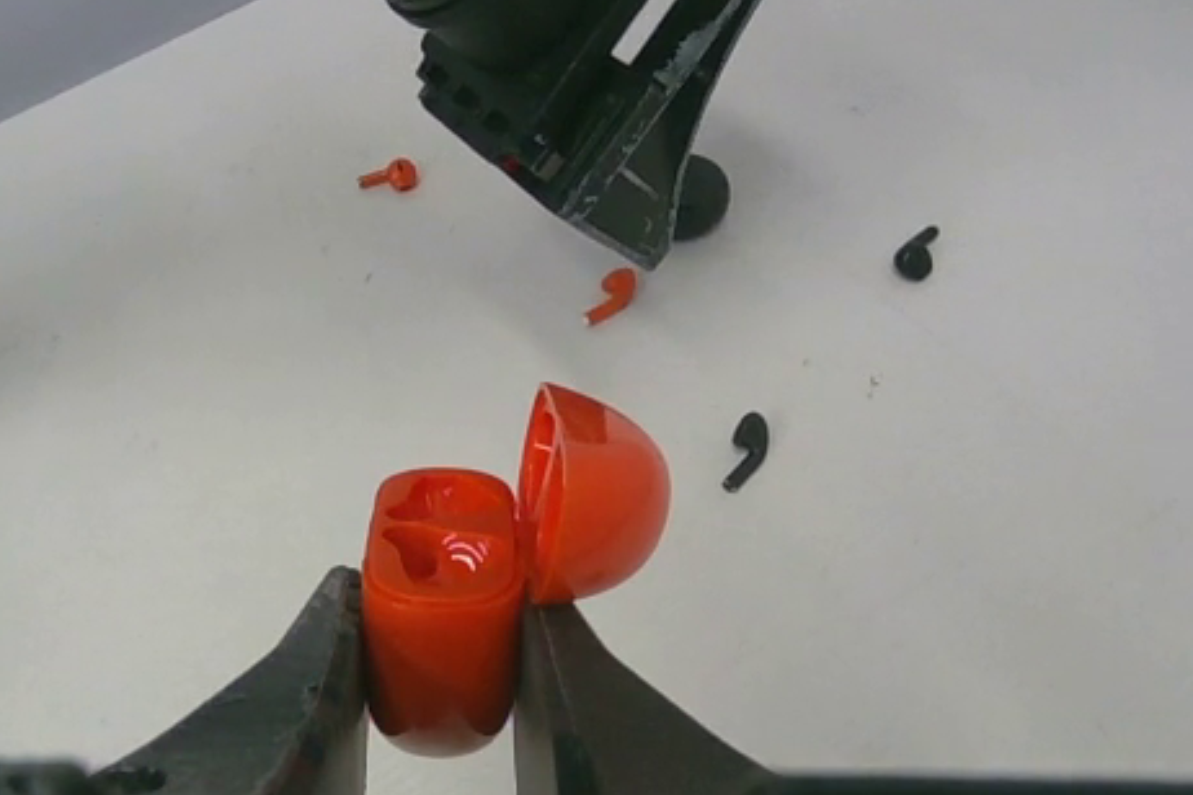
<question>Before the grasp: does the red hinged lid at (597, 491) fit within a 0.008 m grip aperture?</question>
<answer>no</answer>
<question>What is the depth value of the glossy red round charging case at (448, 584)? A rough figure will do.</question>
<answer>Depth: 0.12 m.</answer>
